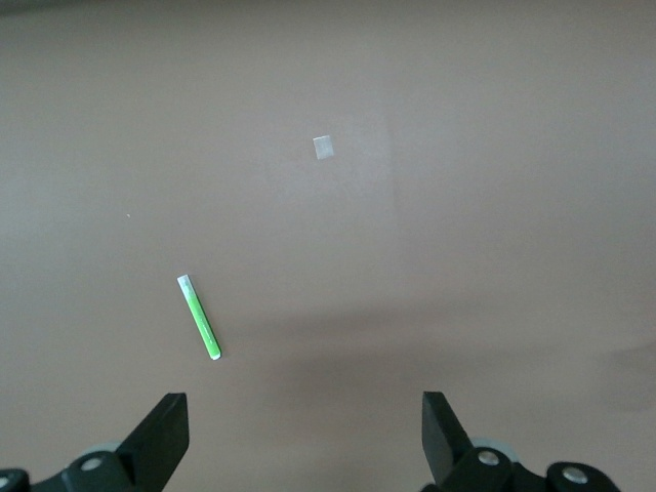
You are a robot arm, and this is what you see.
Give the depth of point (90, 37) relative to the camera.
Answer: 22.1 in
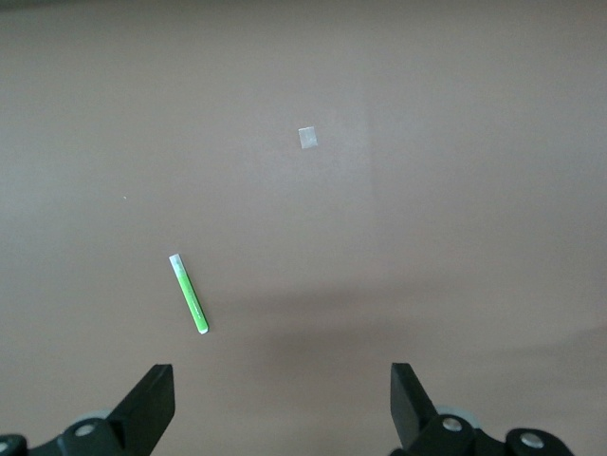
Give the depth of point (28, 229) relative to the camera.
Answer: 23.1 in
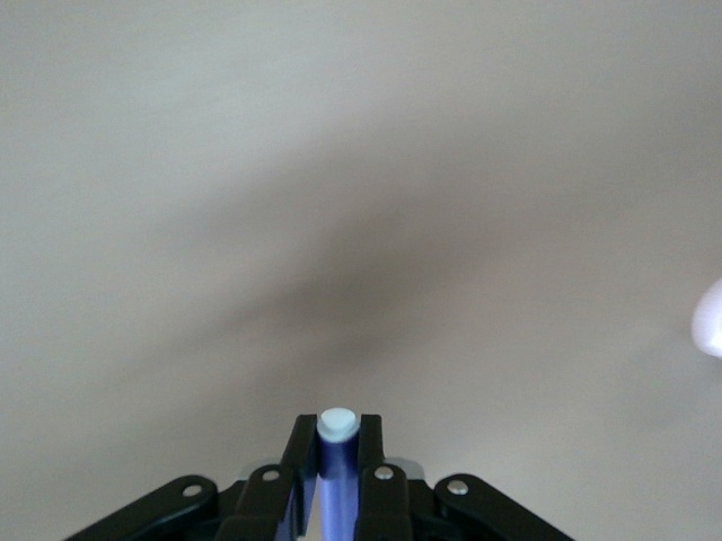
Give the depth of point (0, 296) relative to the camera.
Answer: 10.5 in
